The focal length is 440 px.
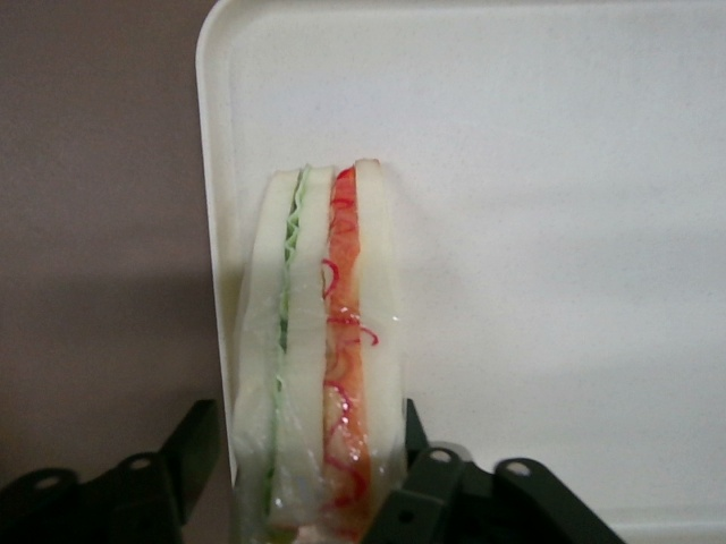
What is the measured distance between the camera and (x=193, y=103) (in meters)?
0.202

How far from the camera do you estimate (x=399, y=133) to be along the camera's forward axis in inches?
7.94

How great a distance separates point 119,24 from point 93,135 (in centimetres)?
5.1

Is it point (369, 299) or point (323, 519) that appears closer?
point (323, 519)

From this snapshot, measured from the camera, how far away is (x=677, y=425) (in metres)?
0.222

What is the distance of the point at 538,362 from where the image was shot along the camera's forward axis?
21.7cm

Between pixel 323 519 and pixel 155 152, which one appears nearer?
pixel 323 519

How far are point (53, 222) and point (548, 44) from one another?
0.245 m

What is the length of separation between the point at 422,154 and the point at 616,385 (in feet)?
0.492

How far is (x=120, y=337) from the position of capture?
21.6 centimetres

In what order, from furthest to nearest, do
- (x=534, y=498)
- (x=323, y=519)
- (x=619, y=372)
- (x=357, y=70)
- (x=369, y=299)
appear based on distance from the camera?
(x=619, y=372) → (x=357, y=70) → (x=369, y=299) → (x=323, y=519) → (x=534, y=498)

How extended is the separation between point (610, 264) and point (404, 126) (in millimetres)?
119

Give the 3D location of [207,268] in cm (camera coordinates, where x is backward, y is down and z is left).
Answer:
(-21.2, -0.5, 7.7)

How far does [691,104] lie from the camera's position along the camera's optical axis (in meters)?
0.201

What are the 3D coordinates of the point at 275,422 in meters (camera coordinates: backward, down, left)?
(-0.127, 0.042, 0.027)

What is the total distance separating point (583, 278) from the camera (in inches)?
8.33

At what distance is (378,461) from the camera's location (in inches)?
4.86

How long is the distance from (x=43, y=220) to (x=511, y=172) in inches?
8.76

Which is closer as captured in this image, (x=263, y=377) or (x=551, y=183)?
(x=263, y=377)

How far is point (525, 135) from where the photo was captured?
0.663 ft

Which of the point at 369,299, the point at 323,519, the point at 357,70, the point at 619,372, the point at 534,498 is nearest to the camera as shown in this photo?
the point at 534,498

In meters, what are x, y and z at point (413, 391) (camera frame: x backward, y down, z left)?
(-0.218, 0.056, -0.023)

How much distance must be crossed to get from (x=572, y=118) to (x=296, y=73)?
5.03 inches
